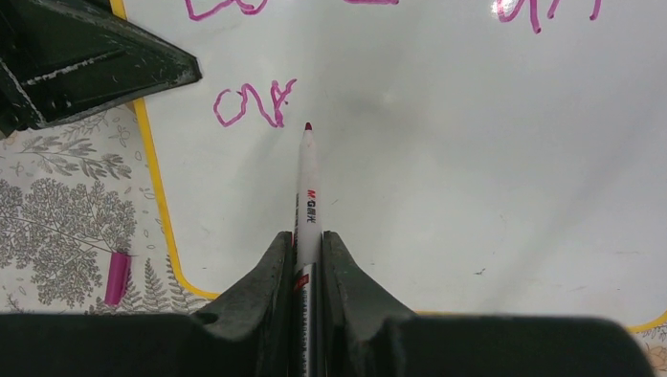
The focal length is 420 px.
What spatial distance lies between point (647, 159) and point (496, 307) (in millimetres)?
127

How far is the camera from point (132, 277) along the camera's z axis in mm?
329

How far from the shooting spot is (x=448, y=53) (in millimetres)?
198

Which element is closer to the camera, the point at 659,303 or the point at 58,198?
the point at 659,303

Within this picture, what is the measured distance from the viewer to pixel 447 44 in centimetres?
19.6

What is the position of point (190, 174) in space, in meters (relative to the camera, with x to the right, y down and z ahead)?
(-0.086, -0.008, 0.245)

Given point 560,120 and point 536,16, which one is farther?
point 560,120

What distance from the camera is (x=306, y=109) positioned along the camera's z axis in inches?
8.64

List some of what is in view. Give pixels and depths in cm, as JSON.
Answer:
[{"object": "marker", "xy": [306, 177], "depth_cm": 15.9}]

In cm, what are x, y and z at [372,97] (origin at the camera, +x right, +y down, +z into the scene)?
(2.0, -4.7, 21.4)

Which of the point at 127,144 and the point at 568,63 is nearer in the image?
the point at 568,63

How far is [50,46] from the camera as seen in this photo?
18.2 cm

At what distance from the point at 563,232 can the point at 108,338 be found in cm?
26.3

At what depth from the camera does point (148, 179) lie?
349 mm

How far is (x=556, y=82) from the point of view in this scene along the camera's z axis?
200 mm

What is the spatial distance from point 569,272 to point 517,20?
0.162m

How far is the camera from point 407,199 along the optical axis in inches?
9.66
